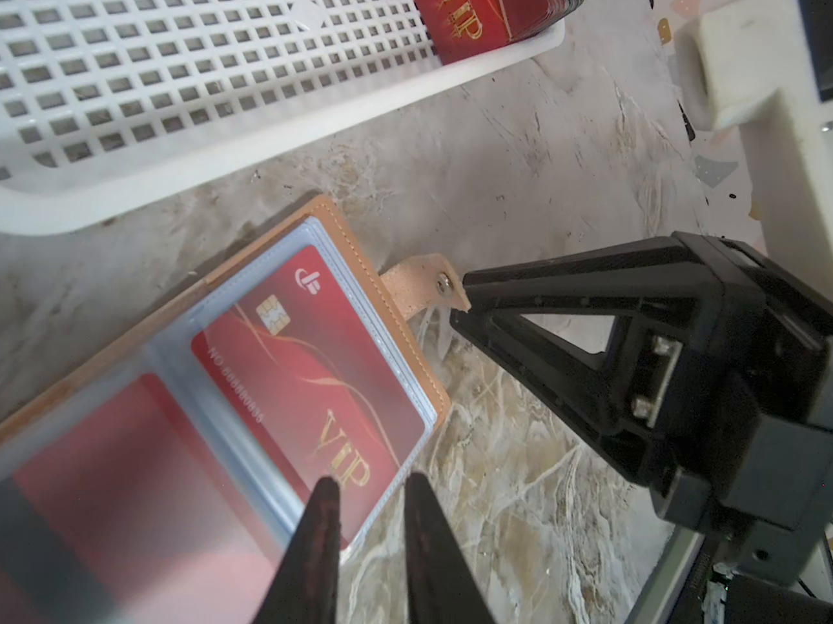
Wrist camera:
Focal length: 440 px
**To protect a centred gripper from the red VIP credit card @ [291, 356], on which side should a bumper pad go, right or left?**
left

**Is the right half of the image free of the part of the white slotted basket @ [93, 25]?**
yes

